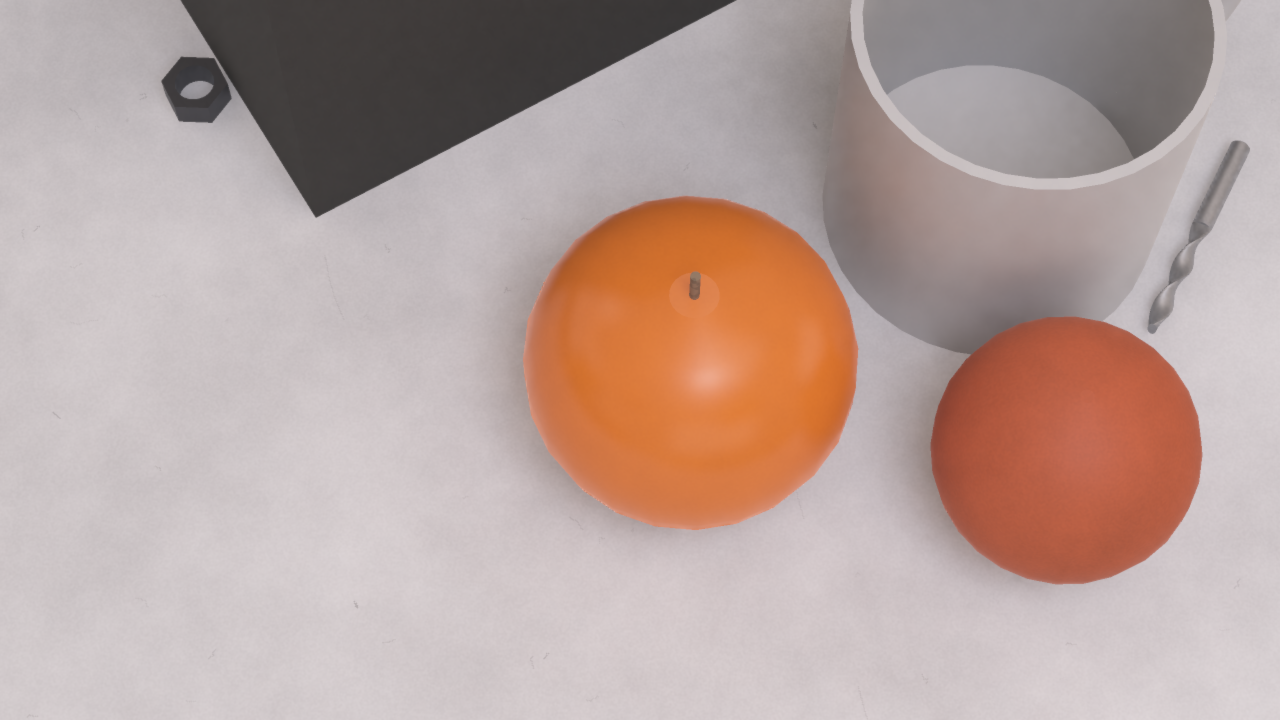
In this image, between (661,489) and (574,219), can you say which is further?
(574,219)

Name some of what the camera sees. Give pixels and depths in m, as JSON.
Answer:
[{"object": "nut", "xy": [192, 74], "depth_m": 0.721}, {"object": "ball", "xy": [1066, 450], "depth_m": 0.611}]

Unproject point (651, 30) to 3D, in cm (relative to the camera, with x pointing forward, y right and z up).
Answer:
(72.4, 0.3, 9.2)

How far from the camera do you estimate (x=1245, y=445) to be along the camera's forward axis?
0.681 metres

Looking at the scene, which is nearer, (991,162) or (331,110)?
(331,110)

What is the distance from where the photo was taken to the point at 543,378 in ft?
2.057

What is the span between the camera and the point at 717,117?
721 mm

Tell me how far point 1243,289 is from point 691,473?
7.05 inches

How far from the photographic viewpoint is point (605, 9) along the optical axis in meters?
0.699

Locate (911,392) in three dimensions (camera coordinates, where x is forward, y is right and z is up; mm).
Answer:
(687, 72, -9)

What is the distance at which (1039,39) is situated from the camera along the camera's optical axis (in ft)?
2.319

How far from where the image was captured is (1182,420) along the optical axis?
623mm

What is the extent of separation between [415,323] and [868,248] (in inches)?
4.85

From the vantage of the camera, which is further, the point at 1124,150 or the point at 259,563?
the point at 1124,150

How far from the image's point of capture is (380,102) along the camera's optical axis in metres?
0.675

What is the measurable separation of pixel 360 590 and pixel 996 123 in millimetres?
218

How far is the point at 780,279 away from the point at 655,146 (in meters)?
0.109

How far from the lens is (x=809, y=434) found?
24.49 inches
